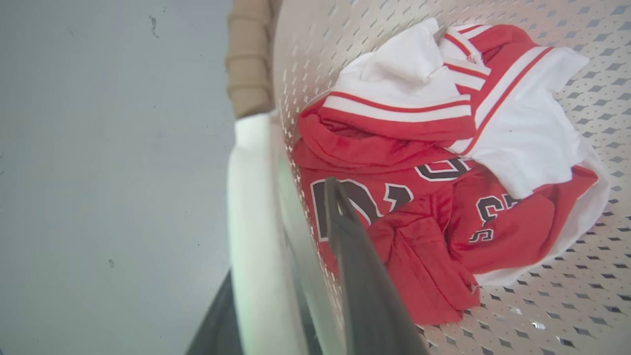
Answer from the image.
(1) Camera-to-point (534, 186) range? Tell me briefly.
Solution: I'd estimate 21.4 centimetres.
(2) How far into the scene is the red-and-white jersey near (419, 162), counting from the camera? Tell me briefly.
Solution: About 22.7 centimetres from the camera.
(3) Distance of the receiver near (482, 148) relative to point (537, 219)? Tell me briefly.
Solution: I'd need a view that shows the receiver, and this one doesn't.
